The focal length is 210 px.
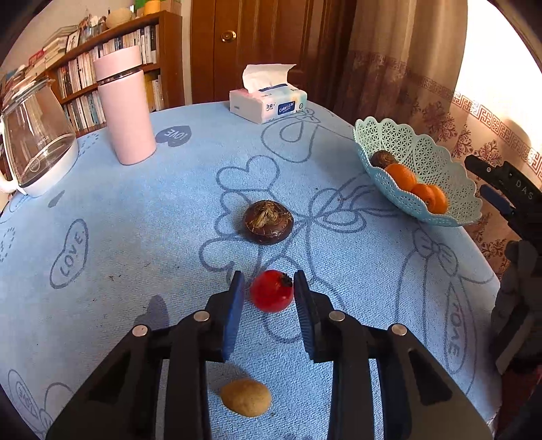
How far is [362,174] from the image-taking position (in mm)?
257

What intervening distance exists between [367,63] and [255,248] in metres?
0.893

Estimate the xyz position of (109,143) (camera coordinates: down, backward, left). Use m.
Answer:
(-0.142, -0.272, 0.284)

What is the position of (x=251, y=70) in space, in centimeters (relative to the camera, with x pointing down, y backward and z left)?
(-25.9, -28.3, 3.0)

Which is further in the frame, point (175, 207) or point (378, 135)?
point (378, 135)

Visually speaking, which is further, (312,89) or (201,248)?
(312,89)

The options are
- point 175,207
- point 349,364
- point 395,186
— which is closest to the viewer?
point 349,364

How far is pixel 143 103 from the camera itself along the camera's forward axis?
0.200m

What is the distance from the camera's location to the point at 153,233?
0.169 metres

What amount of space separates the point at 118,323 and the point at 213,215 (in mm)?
128

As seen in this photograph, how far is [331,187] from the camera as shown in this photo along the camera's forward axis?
0.232 metres

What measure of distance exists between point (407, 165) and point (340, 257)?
240mm

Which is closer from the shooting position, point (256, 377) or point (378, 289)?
point (256, 377)

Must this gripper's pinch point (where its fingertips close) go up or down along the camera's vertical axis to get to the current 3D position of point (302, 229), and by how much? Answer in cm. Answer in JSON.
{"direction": "up", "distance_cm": 2.9}

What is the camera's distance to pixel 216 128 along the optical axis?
0.308m

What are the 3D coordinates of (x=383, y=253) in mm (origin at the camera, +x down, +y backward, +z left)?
(29, -177, -109)

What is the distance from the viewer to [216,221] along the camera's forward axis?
18.6cm

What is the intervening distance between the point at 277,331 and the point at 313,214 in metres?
0.116

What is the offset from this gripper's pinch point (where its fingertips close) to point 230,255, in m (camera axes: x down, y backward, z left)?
(-0.009, -0.034, 0.031)

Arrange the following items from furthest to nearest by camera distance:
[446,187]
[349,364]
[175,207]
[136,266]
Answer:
[446,187] → [175,207] → [136,266] → [349,364]

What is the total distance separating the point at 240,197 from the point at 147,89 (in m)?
0.966

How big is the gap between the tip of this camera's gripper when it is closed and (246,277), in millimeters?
29

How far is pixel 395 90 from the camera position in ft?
1.848

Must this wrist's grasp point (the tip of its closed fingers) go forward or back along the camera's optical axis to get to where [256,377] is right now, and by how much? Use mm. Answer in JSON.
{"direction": "back", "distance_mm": 24}

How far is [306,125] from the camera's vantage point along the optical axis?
1.107ft

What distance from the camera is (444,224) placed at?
0.535 ft

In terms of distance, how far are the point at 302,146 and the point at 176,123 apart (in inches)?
9.07
